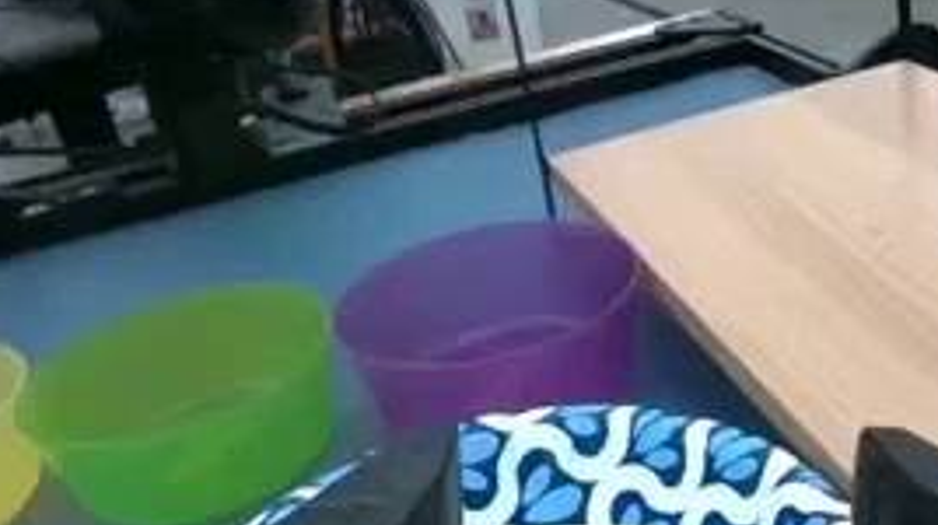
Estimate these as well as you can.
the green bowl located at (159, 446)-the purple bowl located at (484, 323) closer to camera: the green bowl
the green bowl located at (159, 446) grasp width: 4.0 inches
